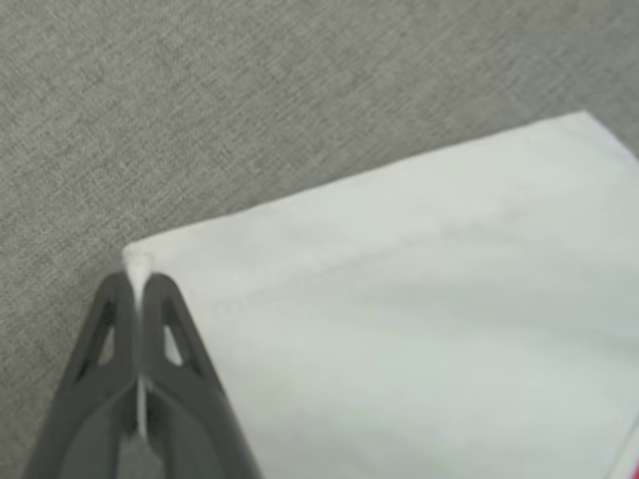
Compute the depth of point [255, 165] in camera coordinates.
14.3 cm
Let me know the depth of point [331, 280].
13.7 cm
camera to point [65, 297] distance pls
12.2 cm
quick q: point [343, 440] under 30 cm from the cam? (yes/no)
Yes
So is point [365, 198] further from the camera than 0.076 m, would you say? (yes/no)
Yes
